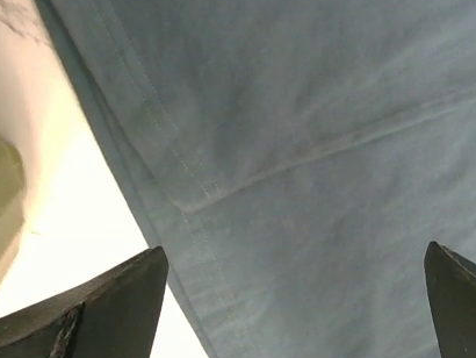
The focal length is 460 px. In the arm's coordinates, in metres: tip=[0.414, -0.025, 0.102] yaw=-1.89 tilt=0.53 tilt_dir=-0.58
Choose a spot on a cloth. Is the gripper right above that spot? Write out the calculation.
Cloth: at (318, 97)
Going straight down, the gripper lands at: (268, 173)
Gap right in the image ≈ 0.026 m
Gap up in the image ≈ 0.037 m
Image right, in the arm's axes = (cos(yaw), sin(yaw)) = (cos(-1.89), sin(-1.89)) = (-0.314, -0.949)
Image up, in the arm's axes = (-sin(yaw), cos(yaw)) = (0.949, -0.314)
Move = gap right * image right + gap up * image up = 0.026 * (-0.314, -0.949) + 0.037 * (0.949, -0.314) = (0.027, -0.036) m
Target = tip + move = (0.414, -0.025) + (0.027, -0.036) = (0.441, -0.061) m
Distance to move = sqrt(0.027^2 + (-0.036)^2) = 0.045 m
Lined up (within 0.02 m)? 0.045 >= 0.02, so no
